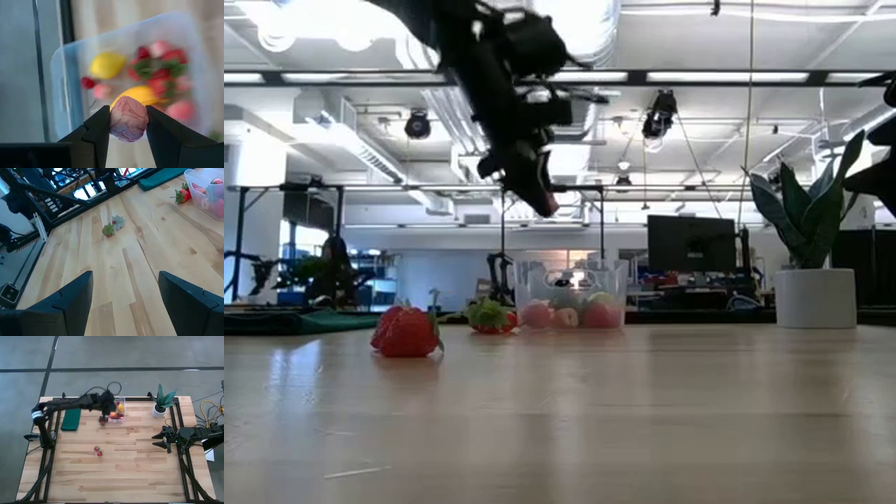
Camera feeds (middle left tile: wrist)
The horizontal offset in the image from the tool tip to the strawberry at <108, 230> is 0.035 m left.
Along where the gripper points, the separation between its tips and the strawberry at <108, 230> is 0.332 m.
